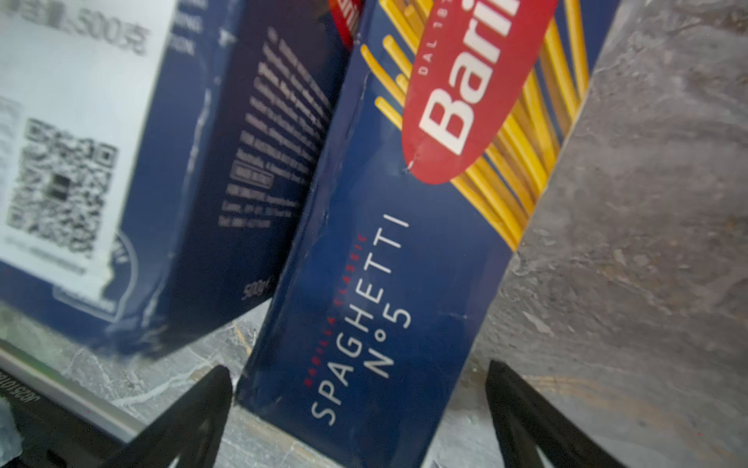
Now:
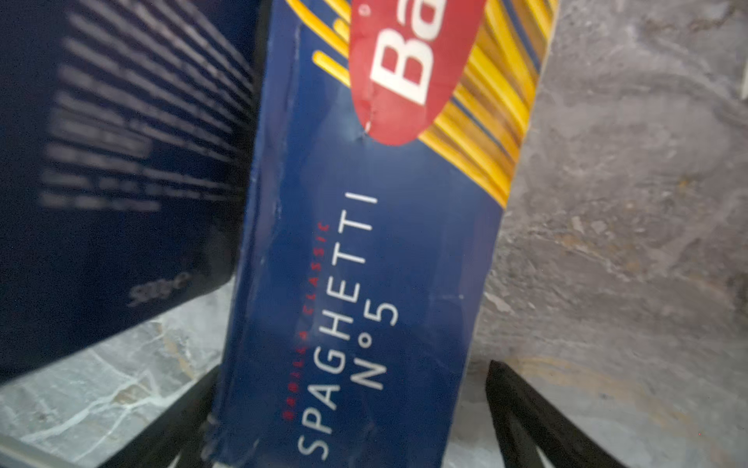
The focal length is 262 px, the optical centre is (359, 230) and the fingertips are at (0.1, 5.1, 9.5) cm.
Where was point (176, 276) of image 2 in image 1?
[268, 278]
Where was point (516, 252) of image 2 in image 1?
[558, 278]
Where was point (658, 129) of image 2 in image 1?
[705, 172]
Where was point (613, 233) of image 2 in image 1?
[656, 267]
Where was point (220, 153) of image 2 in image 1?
[306, 179]
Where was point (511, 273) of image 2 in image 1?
[552, 298]
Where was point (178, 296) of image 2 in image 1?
[266, 294]
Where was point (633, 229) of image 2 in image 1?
[677, 265]
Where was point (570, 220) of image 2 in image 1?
[613, 252]
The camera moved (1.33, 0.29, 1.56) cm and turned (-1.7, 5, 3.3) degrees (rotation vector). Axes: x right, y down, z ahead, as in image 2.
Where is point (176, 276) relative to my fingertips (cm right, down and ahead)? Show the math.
Match in image 1: (268, 278)
Lens distortion: small
Without the rotation = (268, 278) rotated by (1.7, -5, -3.3) degrees = (245, 277)
Parallax in x = 245 - 176 = 69 px
Pixels from centre = 245 - 359 = -114 px
Depth = (focal length * move right - pixels from centre * move ahead) / parallax = (262 * 1.33 - (-114) * 1.56) / 69 = (348.46 - (-177.84)) / 69 = 526.3 / 69 = 7.6 cm
Right of the camera = (x - centre x) * depth / focal length = (176 - 359) * 7.6 / 262 = -5.3 cm
Down from the camera = (y - centre y) * depth / focal length = (276 - 230) * 7.6 / 262 = 1.3 cm
From the fingertips = (right, down, depth) - fingertips = (-5.3, 1.3, 7.6) - (0.1, 5.1, 9.5) = (-5.4, -3.8, -1.9) cm
Between the fingers? no
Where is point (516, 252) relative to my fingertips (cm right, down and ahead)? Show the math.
Match in image 1: (558, 278)
Lens distortion: small
Without the rotation = (558, 278) rotated by (1.7, -5, -3.3) degrees = (525, 257)
Parallax in x = 525 - 516 = 9 px, too small to triangulate
Depth ≈ 9.6 cm
Right of the camera = (x - centre x) * depth / focal length = (516 - 359) * 9.6 / 262 = 5.8 cm
Down from the camera = (y - centre y) * depth / focal length = (252 - 230) * 9.6 / 262 = 0.8 cm
From the fingertips = (right, down, depth) - fingertips = (5.8, 0.8, 9.6) - (0.1, 5.1, 9.5) = (5.7, -4.3, 0.1) cm
Between the fingers? no
